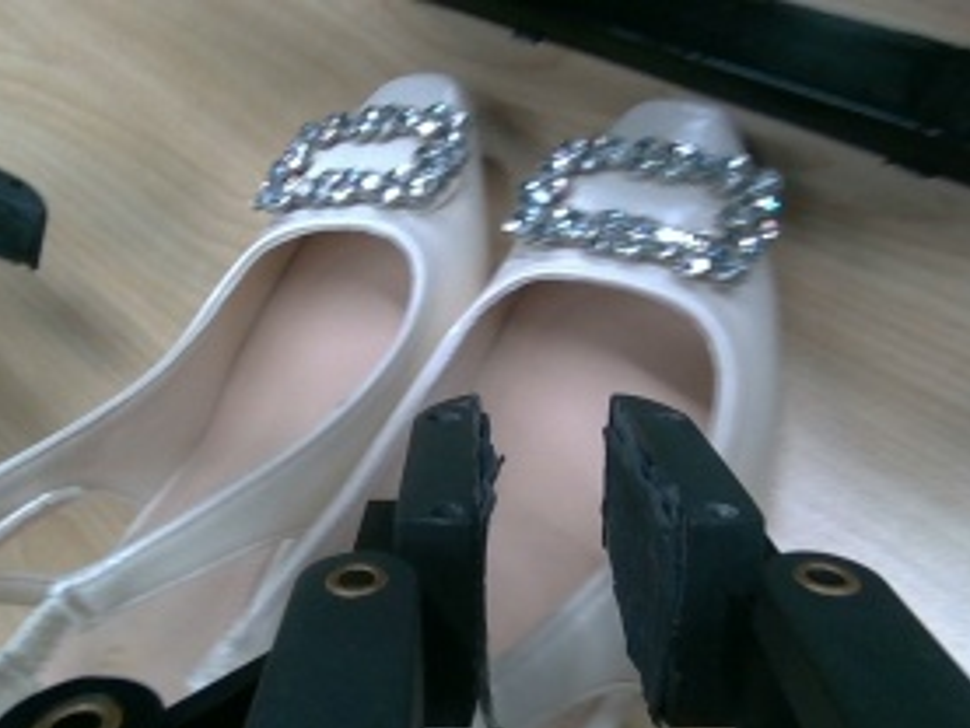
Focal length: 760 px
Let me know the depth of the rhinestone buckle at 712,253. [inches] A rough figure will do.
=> Depth: 6 in.
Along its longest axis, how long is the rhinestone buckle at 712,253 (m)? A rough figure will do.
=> It's about 0.06 m long.
